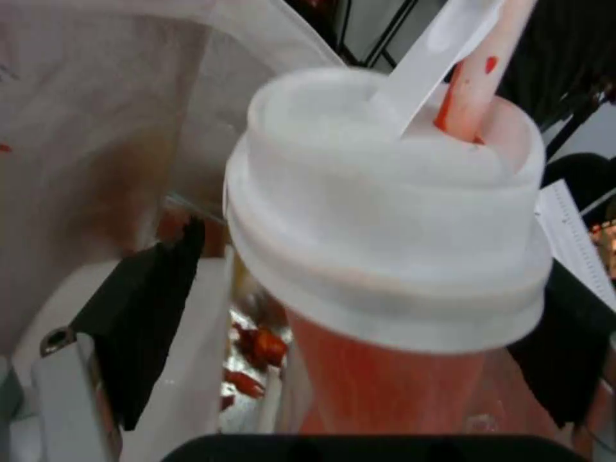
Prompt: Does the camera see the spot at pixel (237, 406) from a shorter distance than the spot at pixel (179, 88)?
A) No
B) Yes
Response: A

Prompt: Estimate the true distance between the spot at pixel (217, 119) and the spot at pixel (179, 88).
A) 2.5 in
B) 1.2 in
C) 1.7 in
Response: B

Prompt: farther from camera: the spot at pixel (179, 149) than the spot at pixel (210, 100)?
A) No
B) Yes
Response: B

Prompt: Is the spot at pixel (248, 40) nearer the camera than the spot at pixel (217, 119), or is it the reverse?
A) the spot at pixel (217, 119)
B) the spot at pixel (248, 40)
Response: B

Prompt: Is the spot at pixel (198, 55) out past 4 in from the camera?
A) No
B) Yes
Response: B

